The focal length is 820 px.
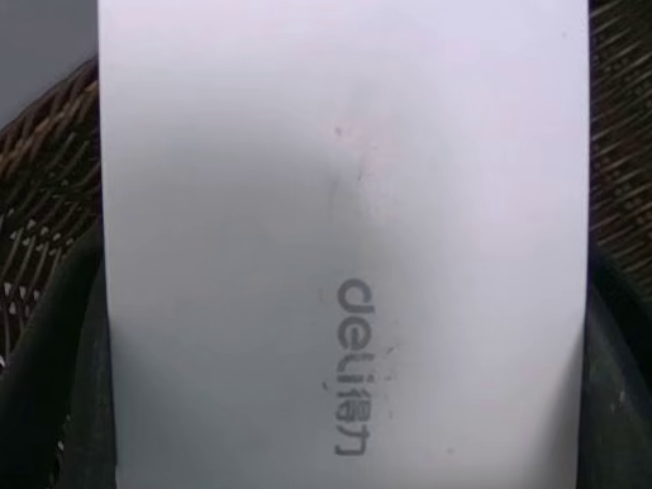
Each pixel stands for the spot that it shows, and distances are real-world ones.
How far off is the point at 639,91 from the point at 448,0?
0.651ft

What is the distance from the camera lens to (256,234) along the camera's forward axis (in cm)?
11.0

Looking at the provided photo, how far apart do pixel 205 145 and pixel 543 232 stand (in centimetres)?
4.7

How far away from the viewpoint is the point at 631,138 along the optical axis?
0.924 feet

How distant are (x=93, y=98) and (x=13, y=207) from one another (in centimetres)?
5.3

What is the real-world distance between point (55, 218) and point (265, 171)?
0.627 feet

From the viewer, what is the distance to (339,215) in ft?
0.36

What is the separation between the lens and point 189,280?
11.0 cm

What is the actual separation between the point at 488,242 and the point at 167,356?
0.05 metres

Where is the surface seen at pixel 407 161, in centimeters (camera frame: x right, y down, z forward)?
(1.0, -1.1, 11.0)

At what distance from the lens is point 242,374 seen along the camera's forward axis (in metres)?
0.11

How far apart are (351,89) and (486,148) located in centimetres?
2.0

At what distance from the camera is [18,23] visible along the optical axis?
238mm

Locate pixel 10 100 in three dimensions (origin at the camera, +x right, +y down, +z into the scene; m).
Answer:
(-0.102, -0.046, 0.259)

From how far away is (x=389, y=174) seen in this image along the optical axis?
11.0cm

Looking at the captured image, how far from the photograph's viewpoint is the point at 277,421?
0.11m

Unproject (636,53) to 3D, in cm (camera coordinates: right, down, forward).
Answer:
(10.5, -6.5, 28.8)

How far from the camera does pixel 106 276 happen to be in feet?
0.36
